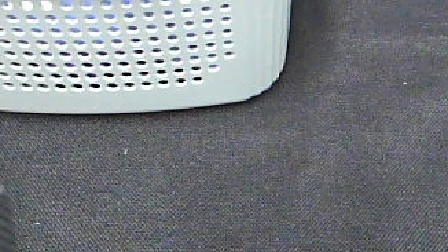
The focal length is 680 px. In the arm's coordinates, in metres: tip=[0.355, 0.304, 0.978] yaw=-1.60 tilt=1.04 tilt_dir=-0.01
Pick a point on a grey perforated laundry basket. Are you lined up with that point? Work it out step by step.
Grey perforated laundry basket: at (109, 29)
Spot straight below the gripper: below the image
Gap right in the image ≈ -0.097 m
Gap up in the image ≈ 0.192 m
Image right, in the arm's axes = (cos(yaw), sin(yaw)) = (cos(-1.60), sin(-1.60)) = (-0.029, -1.000)
Image up, in the arm's axes = (-sin(yaw), cos(yaw)) = (1.000, -0.029)
Move = gap right · image right + gap up · image up = -0.097 · (-0.029, -1.000) + 0.192 · (1.000, -0.029) = (0.195, 0.091) m
Target = tip + move = (0.355, 0.304) + (0.195, 0.091) = (0.550, 0.395) m
Distance to move = √(0.195² + 0.091²) = 0.215 m
Lined up (within 0.02 m)? 0.215 ≥ 0.02, so no
